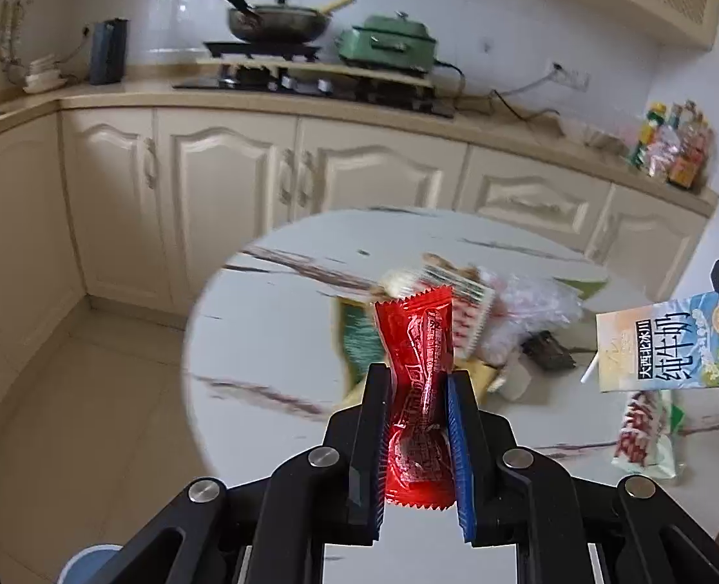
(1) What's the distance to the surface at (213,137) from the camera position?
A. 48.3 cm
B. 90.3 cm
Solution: B.
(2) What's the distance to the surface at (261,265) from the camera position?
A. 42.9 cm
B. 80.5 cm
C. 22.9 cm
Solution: A.
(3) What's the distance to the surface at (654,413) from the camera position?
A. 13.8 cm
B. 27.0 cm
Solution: B.
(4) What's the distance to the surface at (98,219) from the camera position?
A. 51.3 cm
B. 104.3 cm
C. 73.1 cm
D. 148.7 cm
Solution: B.
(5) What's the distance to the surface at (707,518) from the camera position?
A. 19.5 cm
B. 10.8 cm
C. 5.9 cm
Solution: A.
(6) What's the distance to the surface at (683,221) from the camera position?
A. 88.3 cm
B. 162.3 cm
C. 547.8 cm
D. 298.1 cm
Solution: A.
